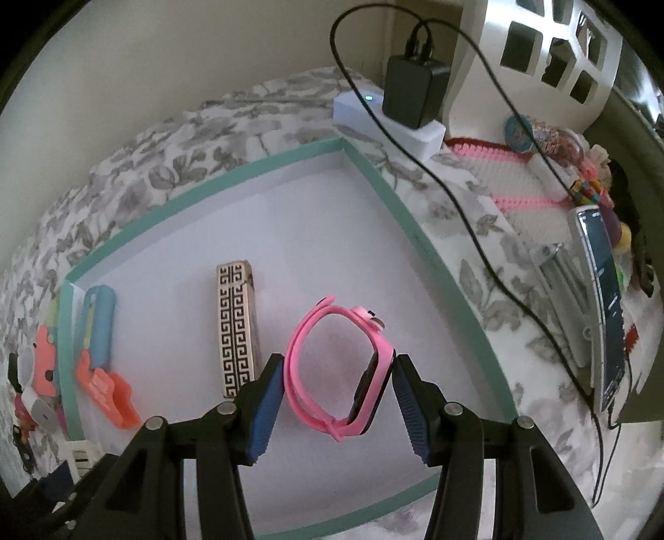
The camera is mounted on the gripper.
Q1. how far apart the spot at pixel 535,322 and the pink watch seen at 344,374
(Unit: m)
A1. approx. 0.144 m

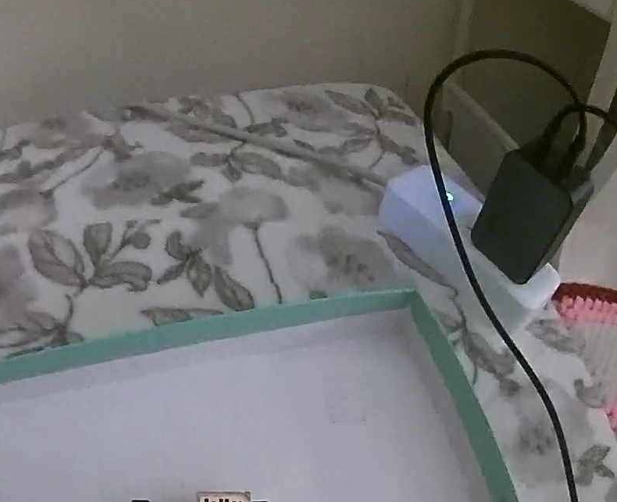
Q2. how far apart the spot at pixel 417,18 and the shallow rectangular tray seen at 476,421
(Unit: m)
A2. approx. 0.426 m

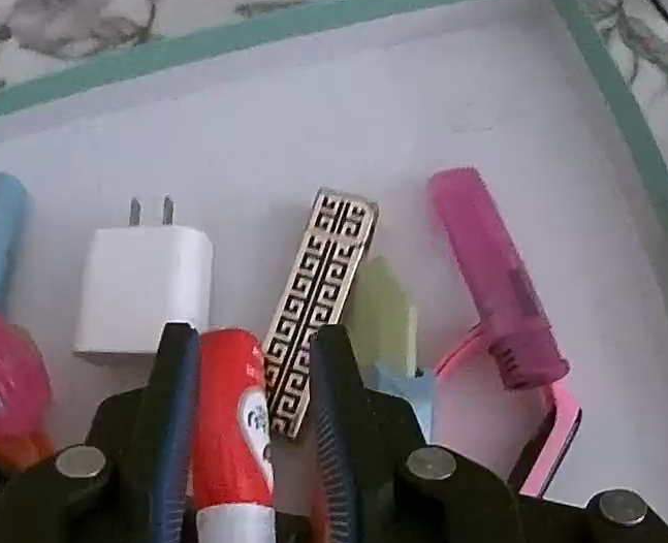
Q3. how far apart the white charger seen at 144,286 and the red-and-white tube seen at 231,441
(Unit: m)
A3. approx. 0.060 m

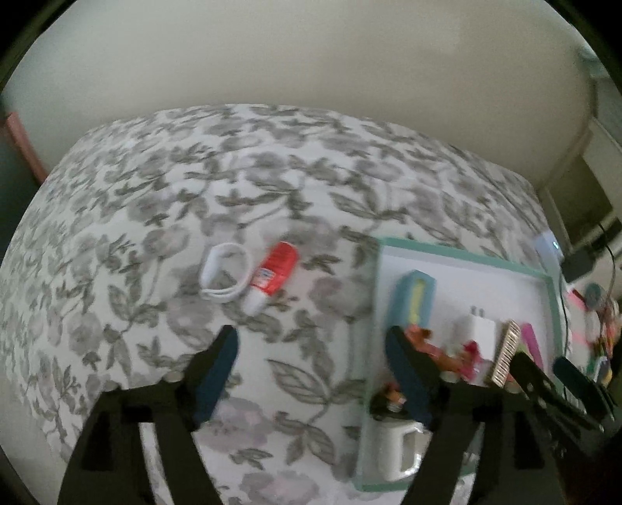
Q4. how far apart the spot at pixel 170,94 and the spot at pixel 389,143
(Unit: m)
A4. approx. 0.503 m

